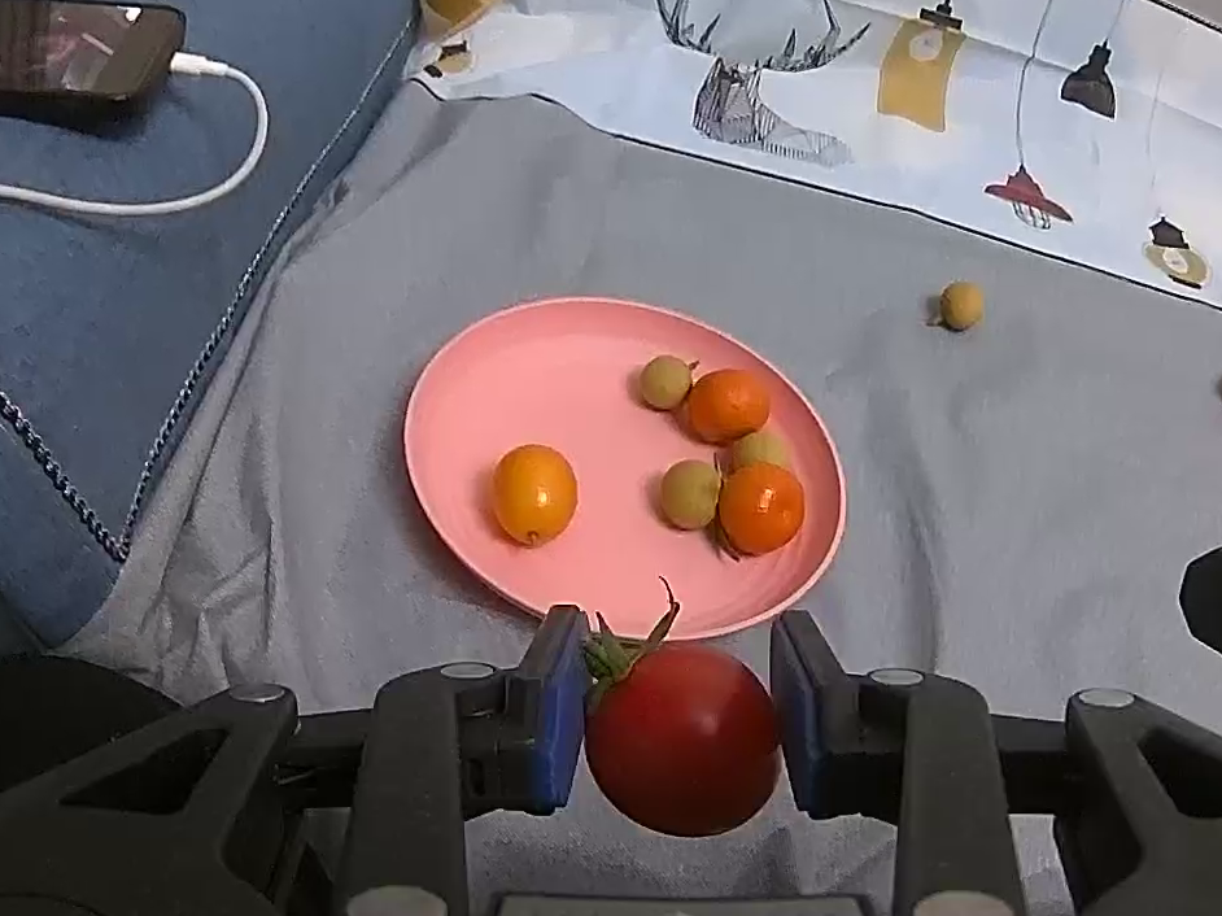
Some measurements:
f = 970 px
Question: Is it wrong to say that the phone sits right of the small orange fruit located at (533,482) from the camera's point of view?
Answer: yes

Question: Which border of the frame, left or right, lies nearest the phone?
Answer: left

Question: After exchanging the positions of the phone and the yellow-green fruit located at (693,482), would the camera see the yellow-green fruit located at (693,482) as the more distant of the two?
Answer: no

